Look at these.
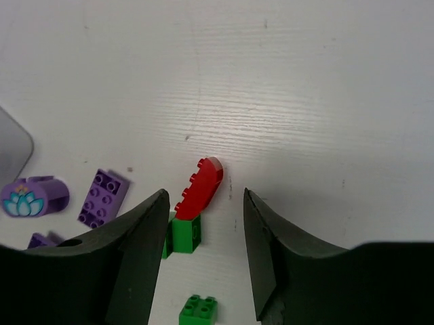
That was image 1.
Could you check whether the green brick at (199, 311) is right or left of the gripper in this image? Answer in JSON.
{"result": "left"}
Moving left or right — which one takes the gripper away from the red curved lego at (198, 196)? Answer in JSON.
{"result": "right"}
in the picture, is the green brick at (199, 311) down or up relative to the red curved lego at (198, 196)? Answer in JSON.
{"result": "down"}
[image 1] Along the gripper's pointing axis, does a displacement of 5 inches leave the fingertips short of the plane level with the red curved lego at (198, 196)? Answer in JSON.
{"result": false}
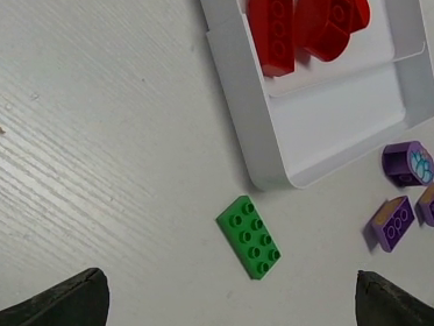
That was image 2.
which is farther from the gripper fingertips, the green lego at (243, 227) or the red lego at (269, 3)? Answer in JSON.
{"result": "red lego"}
